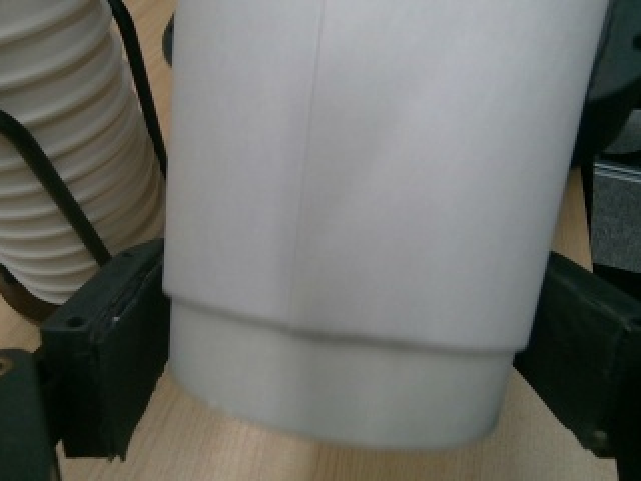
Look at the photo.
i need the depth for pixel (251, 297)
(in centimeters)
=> 6.7 cm
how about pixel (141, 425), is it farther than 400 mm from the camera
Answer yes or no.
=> No
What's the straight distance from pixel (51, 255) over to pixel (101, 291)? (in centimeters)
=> 12.7 cm
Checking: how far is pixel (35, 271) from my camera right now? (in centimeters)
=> 18.3 cm
